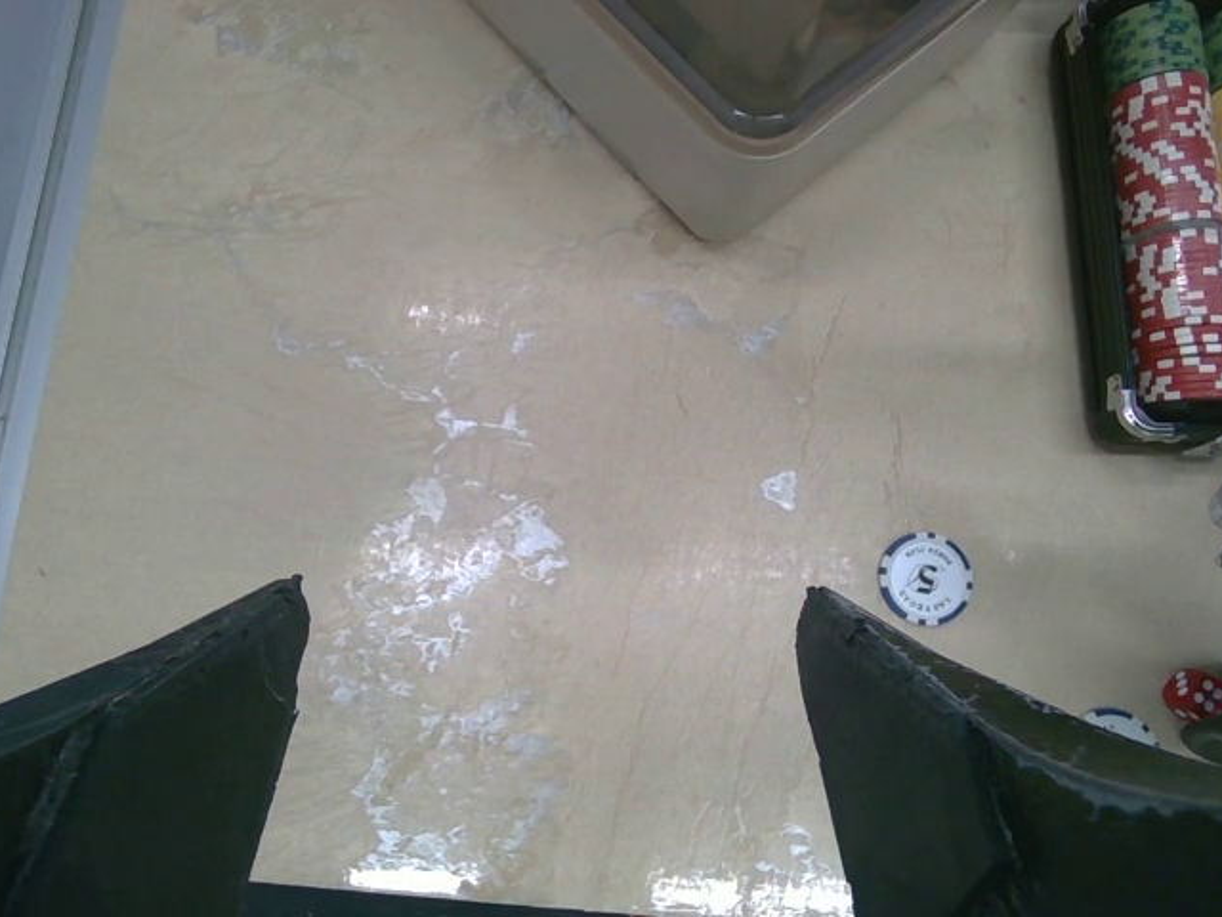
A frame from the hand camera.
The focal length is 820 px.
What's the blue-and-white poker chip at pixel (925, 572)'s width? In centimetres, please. 4.1 cm.
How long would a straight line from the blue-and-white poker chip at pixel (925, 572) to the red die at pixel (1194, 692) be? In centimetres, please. 11.8 cm.
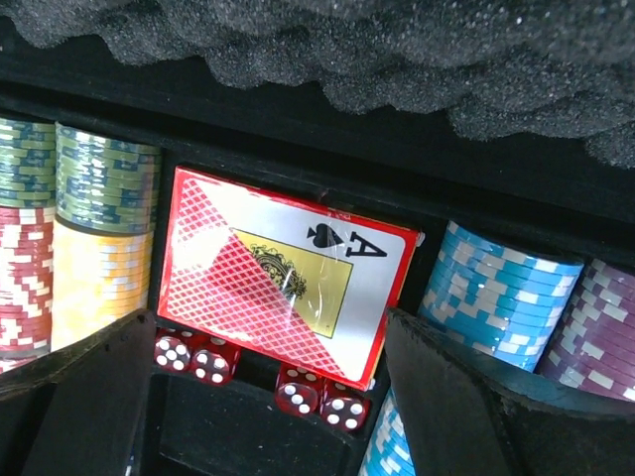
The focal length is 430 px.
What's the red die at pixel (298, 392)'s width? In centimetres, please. 1.8 cm.
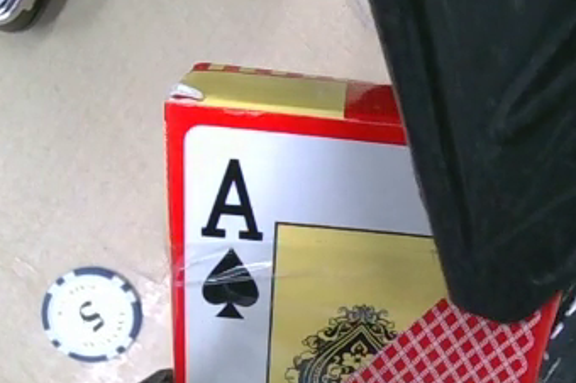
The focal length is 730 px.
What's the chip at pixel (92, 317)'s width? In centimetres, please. 4.0 cm.
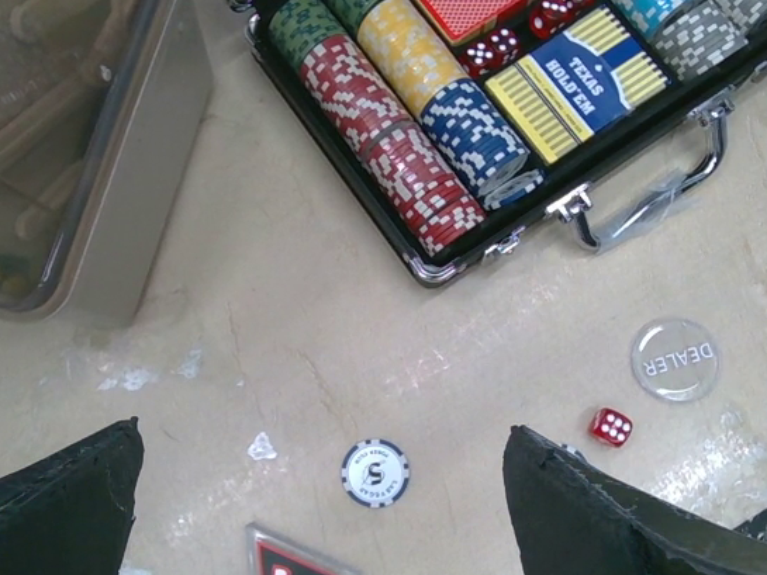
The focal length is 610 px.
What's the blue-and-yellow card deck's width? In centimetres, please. 6.4 cm.
